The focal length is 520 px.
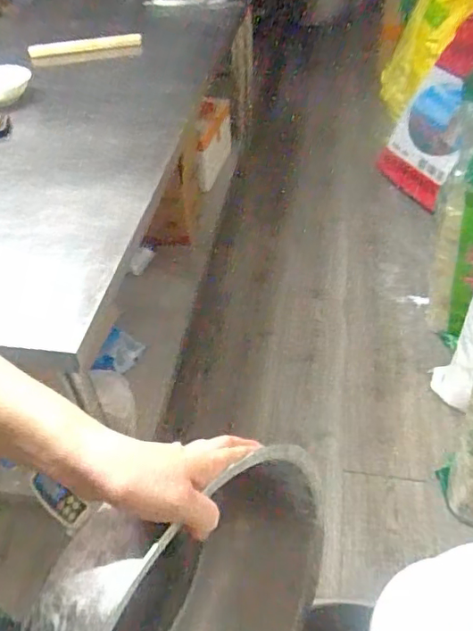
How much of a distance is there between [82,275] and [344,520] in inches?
31.57

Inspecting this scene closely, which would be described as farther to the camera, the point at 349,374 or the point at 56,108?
the point at 349,374

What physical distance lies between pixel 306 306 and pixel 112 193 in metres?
0.780

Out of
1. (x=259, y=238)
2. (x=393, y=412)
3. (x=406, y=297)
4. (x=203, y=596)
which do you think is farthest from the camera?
(x=259, y=238)

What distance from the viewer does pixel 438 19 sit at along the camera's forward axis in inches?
55.21

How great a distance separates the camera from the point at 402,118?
1.773 metres

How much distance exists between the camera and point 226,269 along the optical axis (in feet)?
5.036

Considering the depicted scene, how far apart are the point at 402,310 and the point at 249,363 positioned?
447mm

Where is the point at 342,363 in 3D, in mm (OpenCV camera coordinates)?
(279, 126, 1397)

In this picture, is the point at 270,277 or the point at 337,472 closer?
the point at 337,472

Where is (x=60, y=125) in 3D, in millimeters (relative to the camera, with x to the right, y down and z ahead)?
(-335, -361, 972)

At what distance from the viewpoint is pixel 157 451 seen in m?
0.342

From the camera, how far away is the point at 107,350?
1.286 meters

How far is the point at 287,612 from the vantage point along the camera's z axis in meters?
0.559

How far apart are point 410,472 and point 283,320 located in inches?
20.04

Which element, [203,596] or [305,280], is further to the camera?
[305,280]

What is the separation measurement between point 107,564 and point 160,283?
122.2cm

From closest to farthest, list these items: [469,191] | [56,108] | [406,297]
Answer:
[56,108] → [469,191] → [406,297]

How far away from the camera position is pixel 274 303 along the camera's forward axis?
1.490m

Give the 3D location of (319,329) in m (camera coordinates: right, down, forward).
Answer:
(0.227, 0.038, 1.454)

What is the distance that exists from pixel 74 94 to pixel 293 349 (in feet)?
2.723

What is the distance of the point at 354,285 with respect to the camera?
154.6 cm

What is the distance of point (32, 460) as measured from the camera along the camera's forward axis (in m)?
0.321
